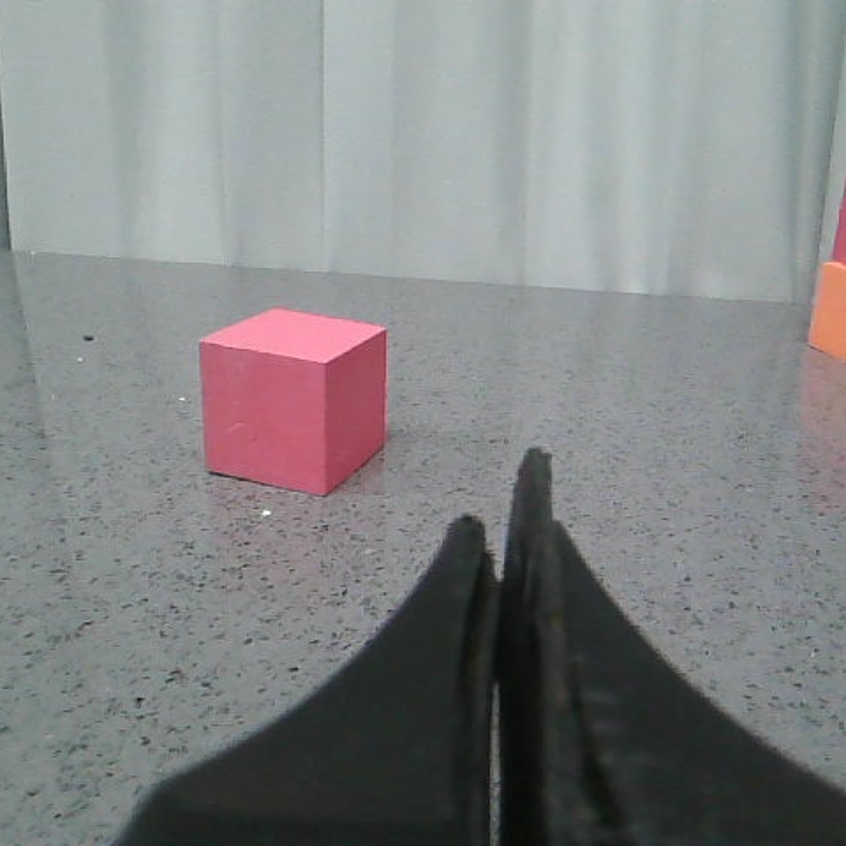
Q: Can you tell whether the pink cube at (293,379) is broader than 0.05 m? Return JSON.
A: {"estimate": true}
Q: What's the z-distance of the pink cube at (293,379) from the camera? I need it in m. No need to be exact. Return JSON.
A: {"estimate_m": 0.35}
